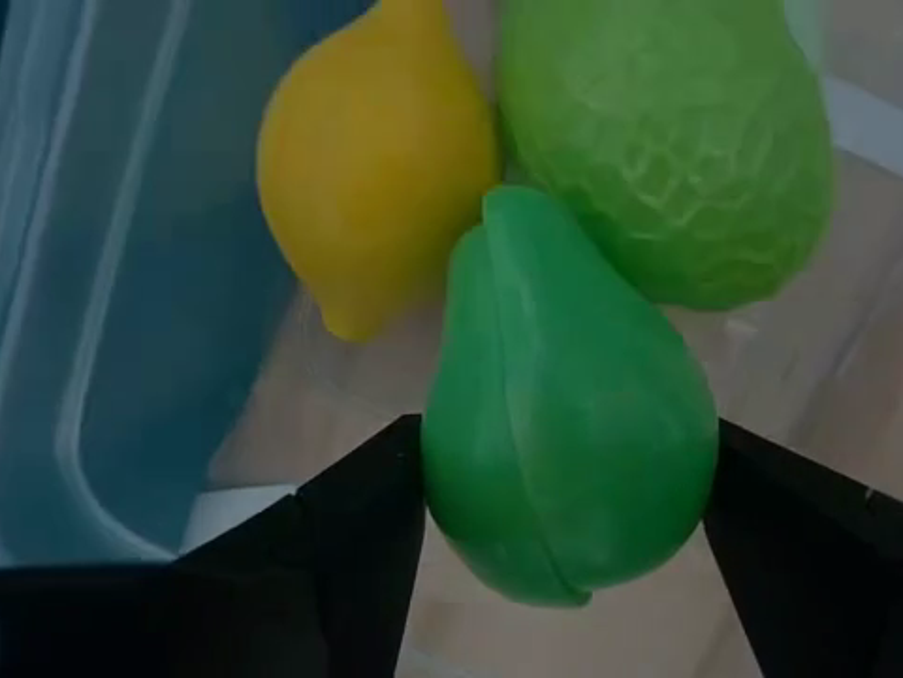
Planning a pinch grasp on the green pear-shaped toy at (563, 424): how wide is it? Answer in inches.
1.6 inches
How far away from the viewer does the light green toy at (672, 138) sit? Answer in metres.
0.086 metres
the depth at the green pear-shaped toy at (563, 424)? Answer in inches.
3.1 inches
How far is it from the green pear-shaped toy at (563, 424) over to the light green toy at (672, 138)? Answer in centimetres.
4.3 centimetres
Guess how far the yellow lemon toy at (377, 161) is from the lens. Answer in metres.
0.094 metres
